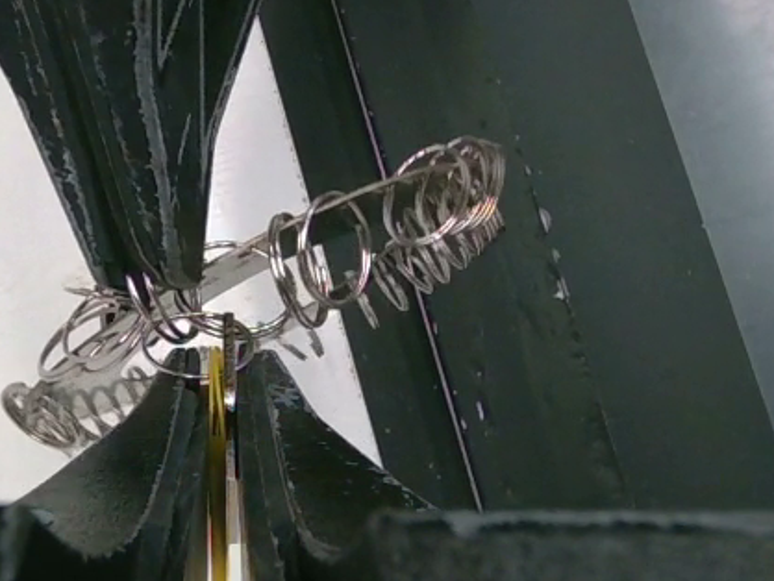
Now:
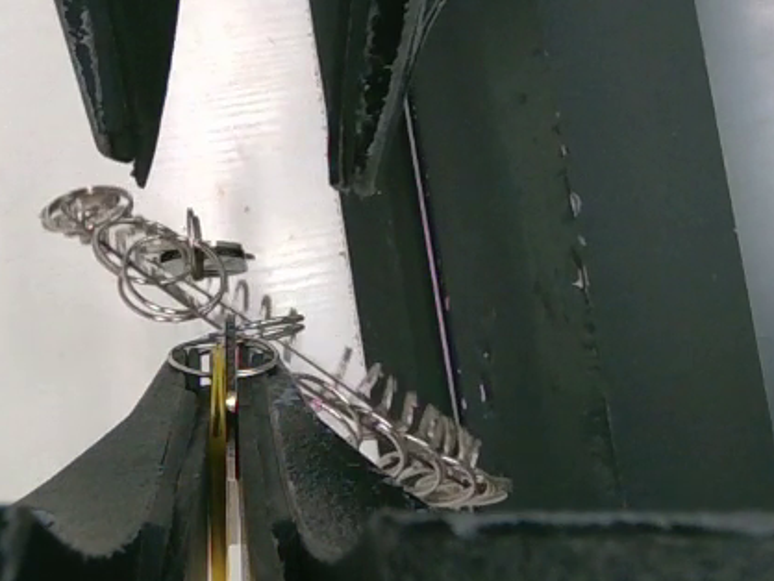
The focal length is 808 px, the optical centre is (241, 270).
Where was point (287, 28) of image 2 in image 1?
[253, 87]
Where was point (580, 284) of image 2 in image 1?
[560, 295]
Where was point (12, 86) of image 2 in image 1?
[4, 171]
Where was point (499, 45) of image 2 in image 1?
[453, 79]
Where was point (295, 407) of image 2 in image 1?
on the gripper
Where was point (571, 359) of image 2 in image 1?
[561, 369]
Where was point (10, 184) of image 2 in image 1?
[10, 262]
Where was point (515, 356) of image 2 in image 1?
[506, 372]
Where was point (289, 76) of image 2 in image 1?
[260, 132]
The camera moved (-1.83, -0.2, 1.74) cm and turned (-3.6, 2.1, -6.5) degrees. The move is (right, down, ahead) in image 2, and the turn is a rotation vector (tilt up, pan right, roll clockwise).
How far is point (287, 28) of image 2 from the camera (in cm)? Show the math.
Same point in image 1: (253, 87)
Lens distortion: small
With the camera's turn undone = (253, 87) rotated by (3.6, -2.1, 6.5) degrees = (247, 34)
Disparity in x = 247 − 287 = -40 px
Pixels from centre = 247 − 241 = 6 px
Depth = (focal length × move right − pixels from centre × move ahead) / disparity = (808 × (-1.83) − 6 × 1.74) / (-40) = (-1478.64 − 10.44) / (-40) = -1489.08 / (-40) = 37.2 cm
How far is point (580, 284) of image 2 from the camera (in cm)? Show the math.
Same point in image 1: (560, 295)
Lens distortion: small
With the camera's turn undone = (560, 295) rotated by (3.6, -2.1, 6.5) degrees = (524, 278)
Disparity in x = 524 − 580 = -56 px
Pixels from centre = 524 − 241 = 283 px
Depth = (focal length × move right − pixels from centre × move ahead) / disparity = (808 × (-1.83) − 283 × 1.74) / (-56) = (-1478.64 − 492.42) / (-56) = -1971.06 / (-56) = 35.2 cm
